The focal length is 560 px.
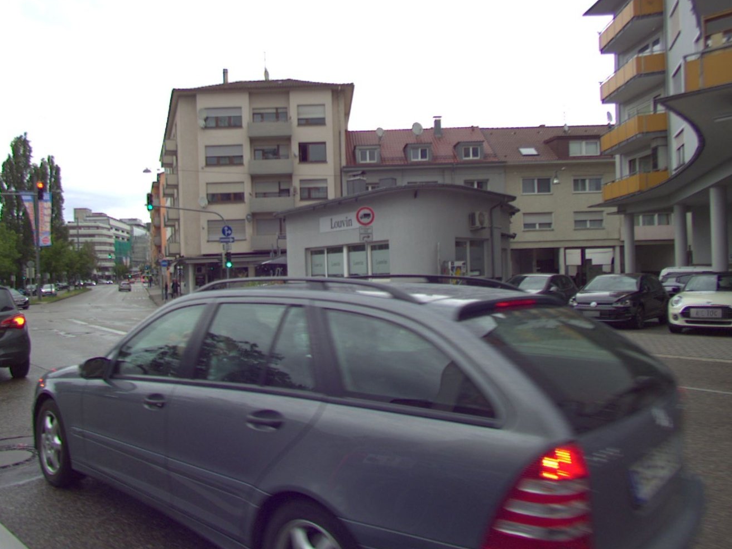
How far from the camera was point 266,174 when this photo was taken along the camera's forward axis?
42.2m

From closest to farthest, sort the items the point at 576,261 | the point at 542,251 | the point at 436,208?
the point at 436,208
the point at 542,251
the point at 576,261

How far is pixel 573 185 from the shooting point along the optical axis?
46.1 meters

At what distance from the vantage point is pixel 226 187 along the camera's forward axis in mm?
42600

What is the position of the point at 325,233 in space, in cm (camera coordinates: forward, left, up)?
(2197, 162, 158)

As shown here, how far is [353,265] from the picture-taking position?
68.3 ft

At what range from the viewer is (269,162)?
42.2 m

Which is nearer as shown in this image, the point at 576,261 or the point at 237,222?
the point at 237,222

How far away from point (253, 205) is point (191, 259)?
6.32 meters

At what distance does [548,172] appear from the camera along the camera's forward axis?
45.2 meters

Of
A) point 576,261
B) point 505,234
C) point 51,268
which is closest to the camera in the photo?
point 505,234

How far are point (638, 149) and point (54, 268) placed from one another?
52761 mm

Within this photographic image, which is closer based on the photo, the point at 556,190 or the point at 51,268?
the point at 556,190

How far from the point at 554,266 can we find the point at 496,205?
3003cm

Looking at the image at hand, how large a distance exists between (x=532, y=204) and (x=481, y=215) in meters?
26.8

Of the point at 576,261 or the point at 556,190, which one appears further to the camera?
the point at 576,261

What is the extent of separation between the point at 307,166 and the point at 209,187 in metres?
7.80

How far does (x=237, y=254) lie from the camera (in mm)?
42628

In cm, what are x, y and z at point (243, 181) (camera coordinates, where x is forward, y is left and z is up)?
(4263, 956, 707)

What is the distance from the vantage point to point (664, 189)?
26570mm

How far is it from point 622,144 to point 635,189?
9.45 ft

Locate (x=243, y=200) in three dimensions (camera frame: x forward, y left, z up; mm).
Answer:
(52506, 11806, 6937)

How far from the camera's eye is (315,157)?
49.1 metres
